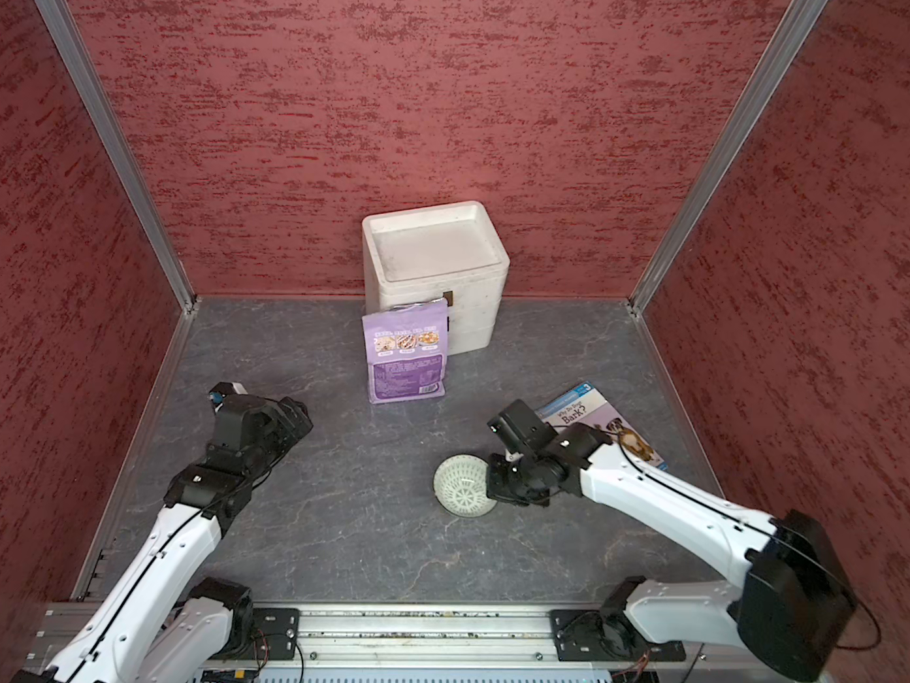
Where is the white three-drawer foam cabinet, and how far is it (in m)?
(459, 255), 0.989 m
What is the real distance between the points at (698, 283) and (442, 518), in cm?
75.7
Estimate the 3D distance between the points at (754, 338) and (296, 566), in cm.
93.3
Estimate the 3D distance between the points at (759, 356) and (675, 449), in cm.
24.3
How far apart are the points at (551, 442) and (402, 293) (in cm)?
43.5
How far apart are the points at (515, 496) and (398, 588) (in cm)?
26.3
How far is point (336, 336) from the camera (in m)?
1.159
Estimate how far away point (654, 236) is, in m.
1.120
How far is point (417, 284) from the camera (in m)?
0.920
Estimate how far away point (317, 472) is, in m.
0.933
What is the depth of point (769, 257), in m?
0.850
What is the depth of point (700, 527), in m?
0.464
